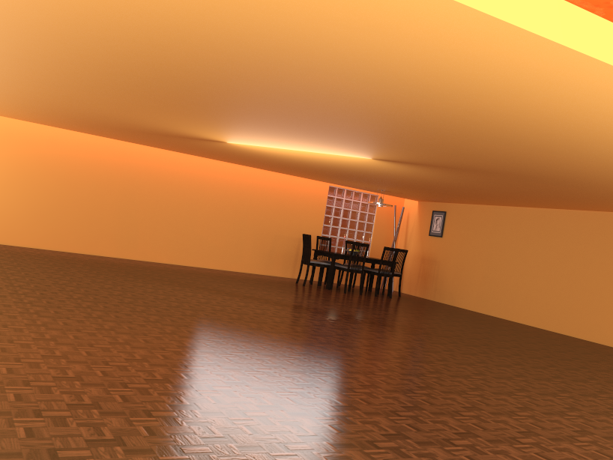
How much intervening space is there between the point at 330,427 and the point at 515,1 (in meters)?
1.90

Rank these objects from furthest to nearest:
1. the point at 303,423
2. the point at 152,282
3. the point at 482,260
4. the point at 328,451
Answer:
1. the point at 482,260
2. the point at 152,282
3. the point at 303,423
4. the point at 328,451

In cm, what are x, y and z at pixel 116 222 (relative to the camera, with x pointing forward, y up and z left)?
(1011, 11, 286)

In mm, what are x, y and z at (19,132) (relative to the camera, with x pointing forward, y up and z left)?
(9403, 1349, 3995)

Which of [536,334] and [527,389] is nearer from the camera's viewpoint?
[527,389]

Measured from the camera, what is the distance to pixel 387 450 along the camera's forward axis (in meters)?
2.71

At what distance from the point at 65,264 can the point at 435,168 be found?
449cm

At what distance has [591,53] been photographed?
265 centimetres

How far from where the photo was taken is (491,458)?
9.25 feet

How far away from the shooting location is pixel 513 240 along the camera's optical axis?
9984 millimetres

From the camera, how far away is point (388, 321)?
735 centimetres

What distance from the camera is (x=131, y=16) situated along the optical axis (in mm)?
3190

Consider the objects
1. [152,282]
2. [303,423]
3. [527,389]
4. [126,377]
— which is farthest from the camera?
[152,282]

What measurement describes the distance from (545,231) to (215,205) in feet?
16.8

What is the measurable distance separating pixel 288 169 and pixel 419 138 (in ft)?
15.9

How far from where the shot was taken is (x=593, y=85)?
3048mm

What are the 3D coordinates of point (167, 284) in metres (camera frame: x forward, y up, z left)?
(7.61, -0.62, 1.58)

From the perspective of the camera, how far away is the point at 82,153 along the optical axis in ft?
32.2

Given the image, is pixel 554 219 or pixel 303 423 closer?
pixel 303 423

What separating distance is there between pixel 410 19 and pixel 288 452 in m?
1.73

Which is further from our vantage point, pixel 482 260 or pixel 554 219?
pixel 482 260

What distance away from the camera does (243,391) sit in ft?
10.9

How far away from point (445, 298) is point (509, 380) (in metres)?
6.44
